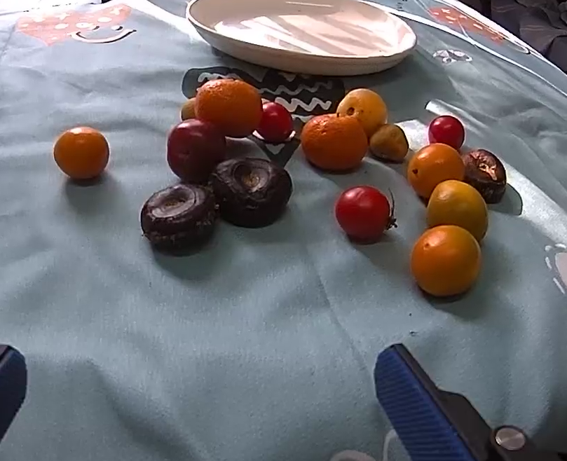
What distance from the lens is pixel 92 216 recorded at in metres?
0.237

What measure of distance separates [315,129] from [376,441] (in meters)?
0.193

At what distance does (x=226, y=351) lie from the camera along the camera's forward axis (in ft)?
0.580

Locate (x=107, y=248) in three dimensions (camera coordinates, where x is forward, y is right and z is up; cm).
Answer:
(22.1, -9.5, -1.0)

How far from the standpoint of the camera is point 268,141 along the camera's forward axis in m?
0.307

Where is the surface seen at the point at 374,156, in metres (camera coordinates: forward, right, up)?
(0.308, 0.068, 0.053)

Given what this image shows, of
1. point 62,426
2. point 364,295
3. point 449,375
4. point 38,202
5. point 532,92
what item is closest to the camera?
point 62,426

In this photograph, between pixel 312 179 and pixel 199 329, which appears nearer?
pixel 199 329

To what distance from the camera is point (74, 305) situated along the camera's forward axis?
0.624 feet

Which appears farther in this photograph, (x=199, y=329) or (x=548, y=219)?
(x=548, y=219)

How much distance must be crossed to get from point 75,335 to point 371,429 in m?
0.135

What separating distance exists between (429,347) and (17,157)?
0.295 meters

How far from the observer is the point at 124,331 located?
0.181 meters

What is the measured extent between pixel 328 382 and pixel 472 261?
10.1 centimetres

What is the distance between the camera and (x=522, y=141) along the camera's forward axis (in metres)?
0.348

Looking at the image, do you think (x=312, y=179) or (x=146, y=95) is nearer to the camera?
(x=312, y=179)

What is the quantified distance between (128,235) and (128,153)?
0.266 ft

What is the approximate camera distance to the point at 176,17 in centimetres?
49.8

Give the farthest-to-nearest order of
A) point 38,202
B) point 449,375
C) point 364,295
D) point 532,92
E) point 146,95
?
1. point 532,92
2. point 146,95
3. point 38,202
4. point 364,295
5. point 449,375

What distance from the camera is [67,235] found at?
0.733 feet

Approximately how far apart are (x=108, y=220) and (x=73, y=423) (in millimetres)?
128

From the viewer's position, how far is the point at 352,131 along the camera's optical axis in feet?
0.903

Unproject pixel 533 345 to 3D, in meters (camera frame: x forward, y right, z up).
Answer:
(0.189, 0.130, -0.057)
